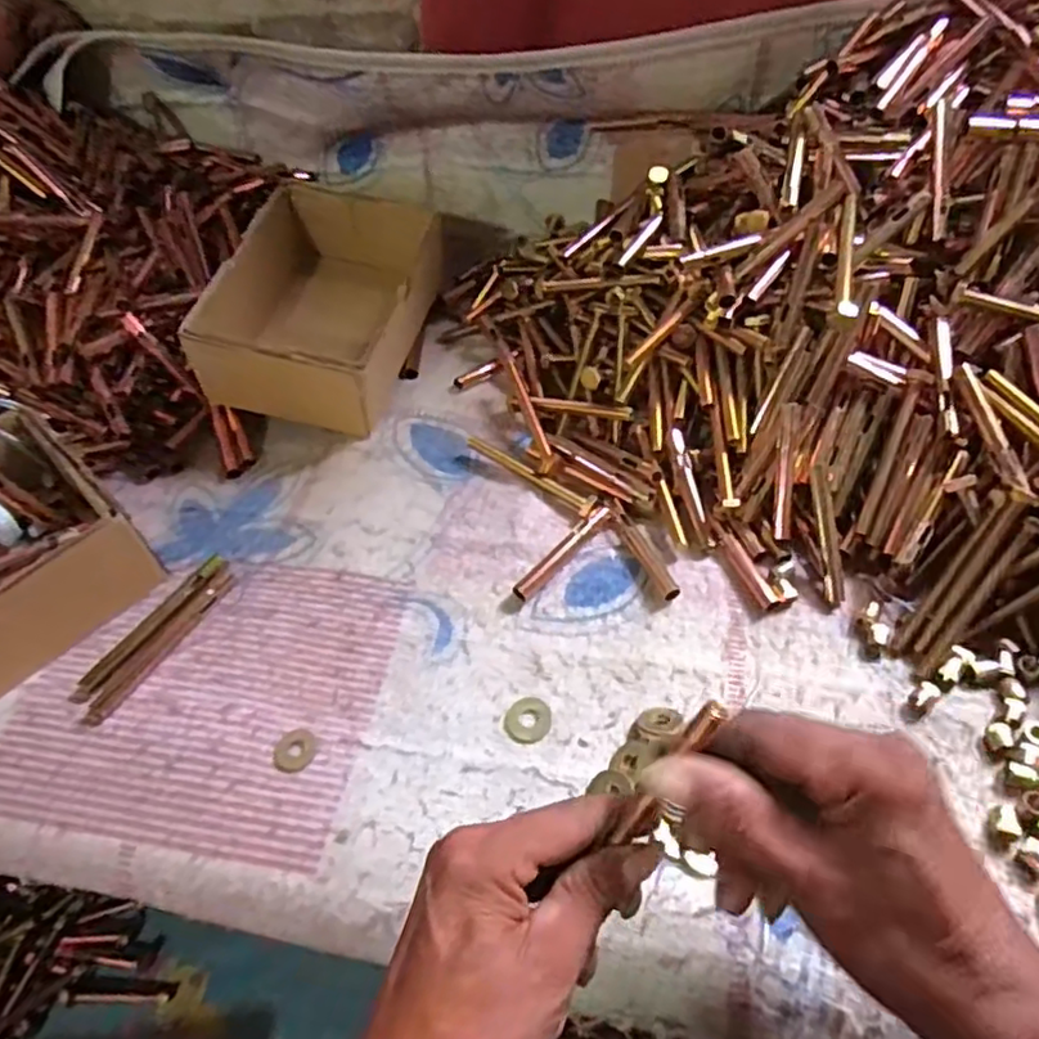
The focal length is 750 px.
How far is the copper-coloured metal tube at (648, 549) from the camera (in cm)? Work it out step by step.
Opposite edges: (615, 508), (673, 599)
True span ~ 6.9 cm
Span in pixels = sqrt((673 - 615)**2 + (599 - 508)**2) = 108 px
Distance = focal length * true span / span in pixels = 750 * 6.9 / 108 = 47.9 cm
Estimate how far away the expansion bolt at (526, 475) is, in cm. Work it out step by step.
Opposite edges: (467, 445), (592, 509)
True span ~ 9.8 cm
Span in pixels = sqrt((592 - 467)**2 + (509 - 445)**2) = 140 px
Distance = focal length * true span / span in pixels = 750 * 9.8 / 140 = 52.5 cm
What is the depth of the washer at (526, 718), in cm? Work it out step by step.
Opposite edges: (502, 720), (551, 720)
True span ~ 2.7 cm
Span in pixels = 551 - 502 = 49 px
Distance = focal length * true span / span in pixels = 750 * 2.7 / 49 = 41.3 cm
